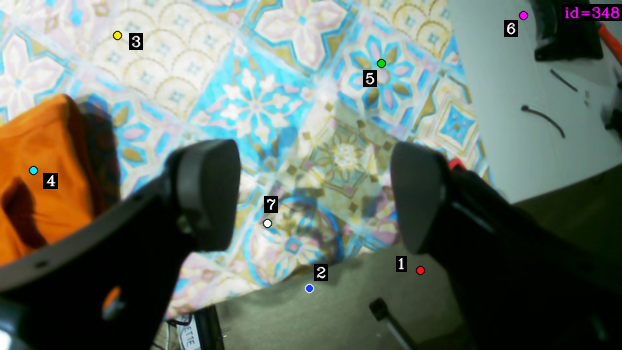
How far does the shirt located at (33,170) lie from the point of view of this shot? About 18.9 cm
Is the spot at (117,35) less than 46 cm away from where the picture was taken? Yes
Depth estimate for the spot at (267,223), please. About 23.0 cm
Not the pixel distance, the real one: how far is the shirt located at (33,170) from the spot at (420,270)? About 125.2 cm
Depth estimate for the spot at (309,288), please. About 108.6 cm
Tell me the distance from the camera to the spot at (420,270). About 115.7 cm
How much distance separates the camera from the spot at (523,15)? About 27.5 cm
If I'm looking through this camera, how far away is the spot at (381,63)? About 24.8 cm
